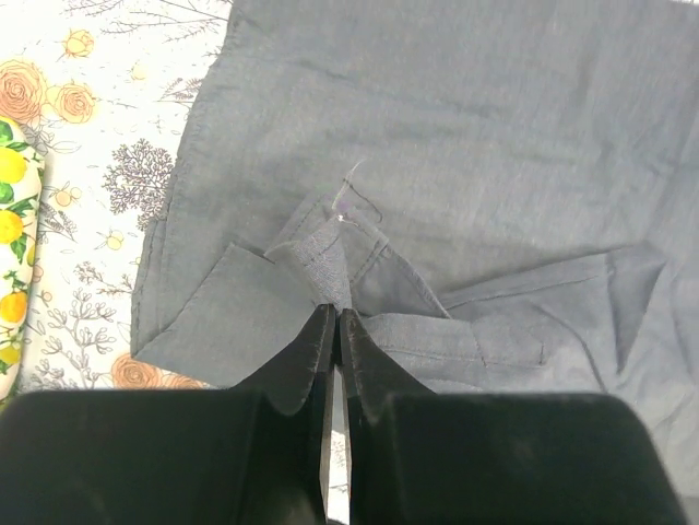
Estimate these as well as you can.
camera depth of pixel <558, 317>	0.297 m
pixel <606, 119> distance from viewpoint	0.281 m
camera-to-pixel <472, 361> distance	0.286 m
